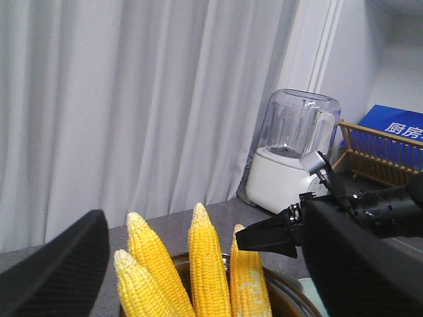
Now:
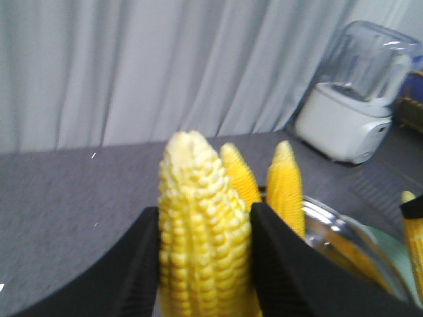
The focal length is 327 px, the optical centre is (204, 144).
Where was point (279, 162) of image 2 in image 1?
[195, 223]
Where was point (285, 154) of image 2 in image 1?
[201, 213]
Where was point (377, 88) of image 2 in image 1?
[309, 144]
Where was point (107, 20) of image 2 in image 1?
[34, 122]
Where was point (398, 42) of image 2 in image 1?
[314, 102]
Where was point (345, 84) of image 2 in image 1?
[280, 146]
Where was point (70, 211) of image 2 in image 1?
out of view
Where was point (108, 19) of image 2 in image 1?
[35, 121]
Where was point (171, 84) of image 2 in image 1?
[110, 169]
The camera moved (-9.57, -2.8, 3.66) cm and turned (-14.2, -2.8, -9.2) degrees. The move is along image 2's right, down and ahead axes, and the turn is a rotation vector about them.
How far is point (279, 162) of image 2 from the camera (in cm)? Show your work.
In image 1: (195, 223)
Lens distortion: small
Without the rotation = (195, 223) rotated by (14.2, 2.8, 9.2) degrees = (205, 140)
Disparity in x = 205 - 279 = -74 px
Pixels from centre = 205 - 204 = 1 px
Depth = (focal length · move right - pixels from centre · move ahead) / disparity = (327 · (-9.57) - 1 · 3.66) / (-74) = (-3129.39 - 3.66) / (-74) = -3133.05 / (-74) = 42.3 cm
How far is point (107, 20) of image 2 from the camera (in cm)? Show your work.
In image 1: (34, 122)
Lens distortion: small
Without the rotation = (34, 122) rotated by (14.2, 2.8, 9.2) degrees = (57, 12)
Disparity in x = 57 - 107 = -50 px
Pixels from centre = 57 - 204 = -147 px
Depth = (focal length · move right - pixels from centre · move ahead) / disparity = (327 · (-9.57) - (-147) · 3.66) / (-50) = (-3129.39 - (-538.02)) / (-50) = -2591.37 / (-50) = 51.8 cm
